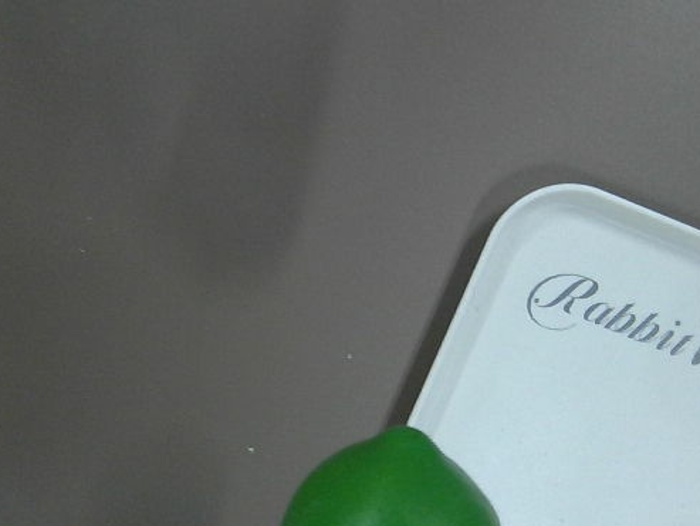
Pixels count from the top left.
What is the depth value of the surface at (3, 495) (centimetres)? Relative to the camera, the surface at (3, 495) sits at a depth of 30.5 cm.
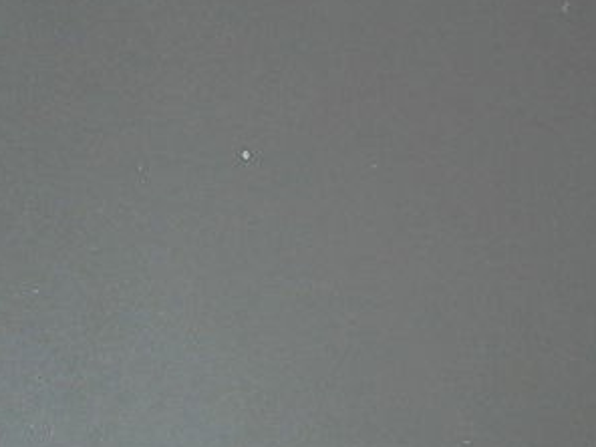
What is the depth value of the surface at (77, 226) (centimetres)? Relative to the camera, the surface at (77, 226) sits at a depth of 34.1 cm.
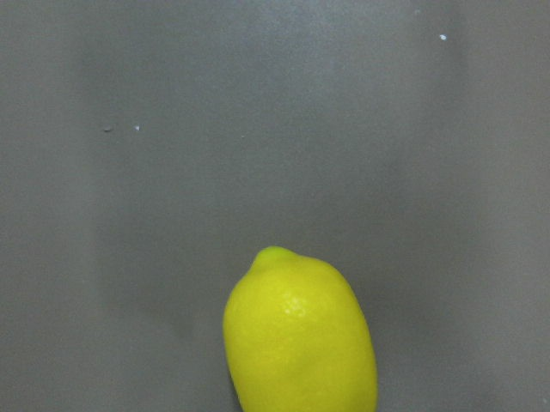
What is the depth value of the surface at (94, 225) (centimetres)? Relative to the camera, the surface at (94, 225) sits at a depth of 20.9 cm.
